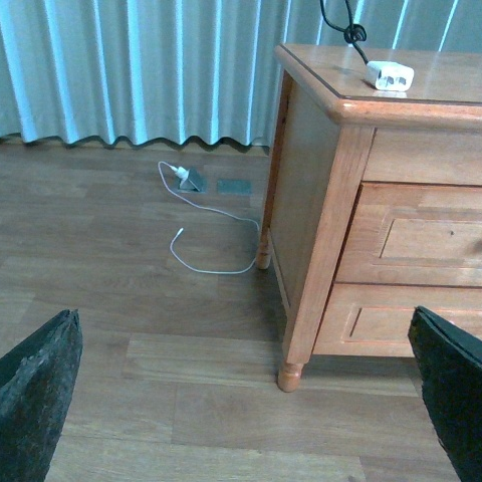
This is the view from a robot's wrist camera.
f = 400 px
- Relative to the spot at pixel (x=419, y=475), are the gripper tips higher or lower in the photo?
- The gripper tips are higher in the photo.
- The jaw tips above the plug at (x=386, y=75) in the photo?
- No.
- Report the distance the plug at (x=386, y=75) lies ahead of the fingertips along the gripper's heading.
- 383 millimetres ahead.
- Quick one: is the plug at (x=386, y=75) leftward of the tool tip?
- no
